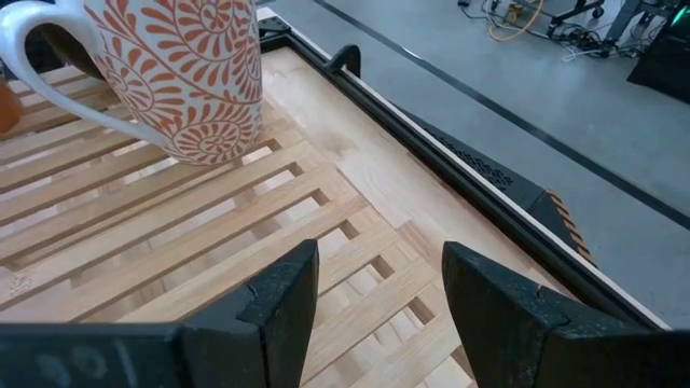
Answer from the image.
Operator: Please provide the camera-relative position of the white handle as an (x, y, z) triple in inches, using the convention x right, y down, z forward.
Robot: (-4.6, -2.5, 5.0)
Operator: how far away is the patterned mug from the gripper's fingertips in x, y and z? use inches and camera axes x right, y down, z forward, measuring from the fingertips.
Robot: (-3.3, -3.2, 1.5)
